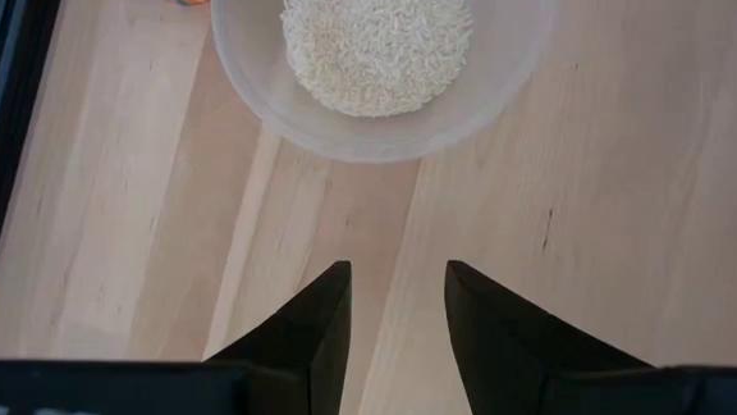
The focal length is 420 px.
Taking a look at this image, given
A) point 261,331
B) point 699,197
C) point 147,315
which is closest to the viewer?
point 261,331

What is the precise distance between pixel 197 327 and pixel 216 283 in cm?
2.8

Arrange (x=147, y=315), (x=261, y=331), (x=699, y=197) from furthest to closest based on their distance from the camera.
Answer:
(x=147, y=315), (x=699, y=197), (x=261, y=331)

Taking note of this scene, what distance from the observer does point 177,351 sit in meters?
0.238

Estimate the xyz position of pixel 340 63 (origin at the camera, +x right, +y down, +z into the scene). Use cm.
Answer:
(-1.5, -7.8, 22.3)

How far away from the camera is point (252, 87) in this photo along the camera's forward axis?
0.687ft

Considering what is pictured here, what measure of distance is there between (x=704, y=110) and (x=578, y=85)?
6.5 cm

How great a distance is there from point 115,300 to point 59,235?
0.177 feet

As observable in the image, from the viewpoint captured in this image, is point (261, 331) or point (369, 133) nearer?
point (261, 331)

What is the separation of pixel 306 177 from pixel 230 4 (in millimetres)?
97

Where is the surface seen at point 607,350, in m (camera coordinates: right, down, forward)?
(0.036, 0.022, 0.063)

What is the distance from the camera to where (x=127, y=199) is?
0.797ft

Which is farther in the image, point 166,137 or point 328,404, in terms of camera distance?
point 166,137

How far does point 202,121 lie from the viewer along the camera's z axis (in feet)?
0.790

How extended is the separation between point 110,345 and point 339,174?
0.557 ft

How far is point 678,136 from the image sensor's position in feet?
0.722

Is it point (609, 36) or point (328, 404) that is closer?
point (328, 404)

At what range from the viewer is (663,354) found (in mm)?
218

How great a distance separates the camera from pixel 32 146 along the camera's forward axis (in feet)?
0.814

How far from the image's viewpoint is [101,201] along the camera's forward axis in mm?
244

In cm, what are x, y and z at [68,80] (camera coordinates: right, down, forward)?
(-18.5, -7.9, 24.8)

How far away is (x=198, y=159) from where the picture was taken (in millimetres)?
240

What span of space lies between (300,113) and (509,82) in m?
0.107
